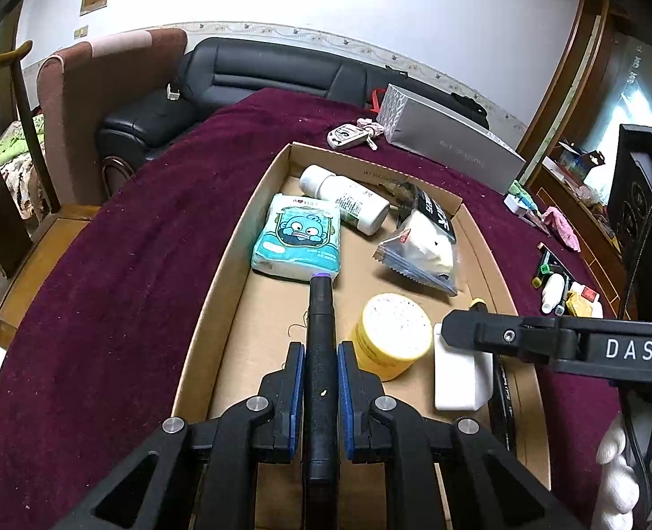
[request] Which object, the spot at pixel <259, 455> or the spot at pixel <237, 146>, has more distance to the camera?
[A] the spot at pixel <237, 146>
[B] the spot at pixel <259, 455>
[reply] [A] the spot at pixel <237, 146>
[request] How far is the spot at pixel <237, 146> away from the spot at pixel <378, 438>?
[A] 97 centimeters
[B] 30 centimeters
[C] 65 centimeters
[D] 44 centimeters
[reply] [B] 30 centimeters
[request] So which is further, the spot at pixel <390, 135> or the spot at pixel <434, 477>?
[A] the spot at pixel <390, 135>
[B] the spot at pixel <434, 477>
[reply] [A] the spot at pixel <390, 135>
[request] Compare the depth of the spot at pixel <238, 182> and the spot at pixel <378, 438>. Which is farther?
[A] the spot at pixel <378, 438>
[B] the spot at pixel <238, 182>
[reply] [B] the spot at pixel <238, 182>
[request] Does the spot at pixel <425, 73> sit beyond the 70 centimeters mark from the camera?
[A] Yes
[B] No
[reply] [A] Yes
[request] For the log: distance between the spot at pixel <434, 477> and the spot at pixel <425, 73>?
[A] 183 centimeters
[B] 120 centimeters
[C] 423 centimeters
[D] 278 centimeters
[reply] [A] 183 centimeters
